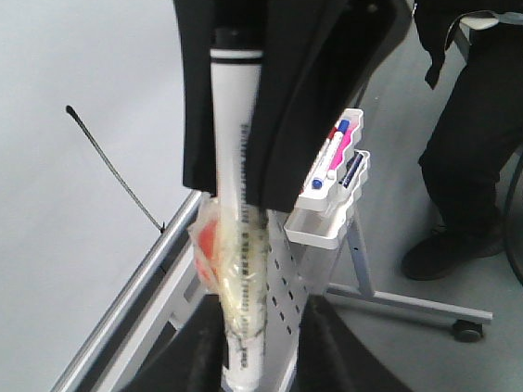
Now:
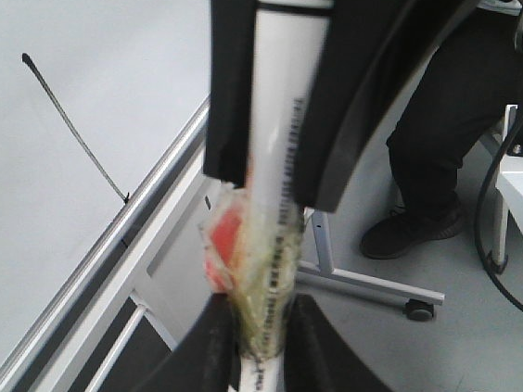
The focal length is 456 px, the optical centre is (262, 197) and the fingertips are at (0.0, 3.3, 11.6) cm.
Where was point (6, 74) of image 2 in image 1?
[53, 124]
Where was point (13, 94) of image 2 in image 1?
[60, 141]
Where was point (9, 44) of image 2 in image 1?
[55, 98]
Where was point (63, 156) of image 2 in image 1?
[104, 193]
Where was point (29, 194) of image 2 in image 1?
[76, 227]
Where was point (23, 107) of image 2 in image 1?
[69, 151]
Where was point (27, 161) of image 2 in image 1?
[73, 199]
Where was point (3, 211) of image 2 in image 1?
[53, 244]
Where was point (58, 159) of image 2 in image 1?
[100, 196]
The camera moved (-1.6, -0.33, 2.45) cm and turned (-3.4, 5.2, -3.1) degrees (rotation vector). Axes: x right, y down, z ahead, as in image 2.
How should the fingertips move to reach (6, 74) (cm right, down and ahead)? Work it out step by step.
In image 1: (53, 124)
Lens distortion: small
With the camera's turn undone = (53, 124) rotated by (3.4, -5.2, 3.1) degrees = (3, 79)
Parallax in y = 79 - 74 = 5 px, too small to triangulate
Depth by eye: about 28.4 cm
Right of the camera: about -15.7 cm
Down from the camera: about -7.6 cm
Offset = (right, down, depth) - fingertips = (-15.7, -7.6, 28.4) - (0.0, 3.3, 11.6) = (-15.7, -10.9, 16.8) cm
Would closing now pinch that exact spot? no
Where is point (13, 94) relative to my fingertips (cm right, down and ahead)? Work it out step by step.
In image 1: (60, 141)
Lens distortion: small
With the camera's turn undone = (60, 141) rotated by (3.4, -5.2, 3.1) degrees = (10, 97)
Parallax in x = 10 - 13 = -3 px, too small to triangulate
Depth by eye: about 29.1 cm
Right of the camera: about -15.7 cm
Down from the camera: about -6.5 cm
Offset = (right, down, depth) - fingertips = (-15.7, -6.5, 29.1) - (0.0, 3.3, 11.6) = (-15.7, -9.8, 17.5) cm
Would closing now pinch that exact spot? no
